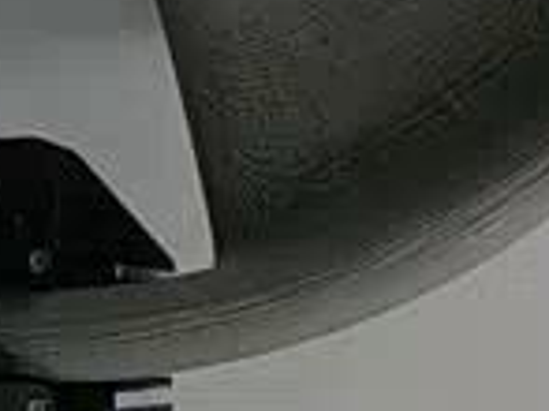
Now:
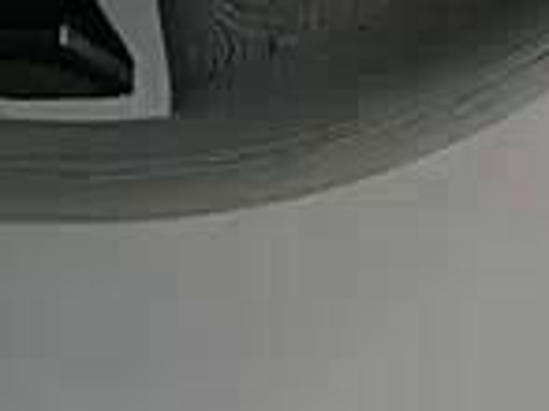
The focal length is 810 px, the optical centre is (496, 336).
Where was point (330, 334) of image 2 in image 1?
[299, 397]
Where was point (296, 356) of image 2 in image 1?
[276, 410]
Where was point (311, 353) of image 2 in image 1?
[286, 408]
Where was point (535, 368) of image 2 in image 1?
out of view
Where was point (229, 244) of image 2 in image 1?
hidden
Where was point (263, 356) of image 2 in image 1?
[256, 408]
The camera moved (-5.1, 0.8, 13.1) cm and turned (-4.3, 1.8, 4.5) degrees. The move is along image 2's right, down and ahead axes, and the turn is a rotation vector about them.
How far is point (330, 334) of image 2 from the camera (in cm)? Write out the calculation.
Same point in image 1: (299, 397)
Lens distortion: small
With the camera's turn undone = (299, 397) rotated by (4.3, -1.8, -4.5) degrees = (276, 353)
Shift in x = 276 - 330 = -54 px
Pixels from centre = 276 - 496 = -220 px
Depth = (focal length * move right - pixels from centre * move ahead) / shift = (810 * (-5.1) - (-220) * 13.1) / (-54) = (-4131 - (-2882)) / (-54) = -1249 / (-54) = 23.1 cm
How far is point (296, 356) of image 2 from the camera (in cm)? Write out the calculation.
Same point in image 1: (276, 410)
Lens distortion: small
With the camera's turn undone = (276, 410) rotated by (4.3, -1.8, -4.5) degrees = (254, 368)
Shift in x = 254 - 296 = -42 px
Pixels from centre = 254 - 496 = -242 px
Depth = (focal length * move right - pixels from centre * move ahead) / shift = (810 * (-5.1) - (-242) * 13.1) / (-42) = (-4131 - (-3170.2)) / (-42) = -960.8 / (-42) = 22.9 cm
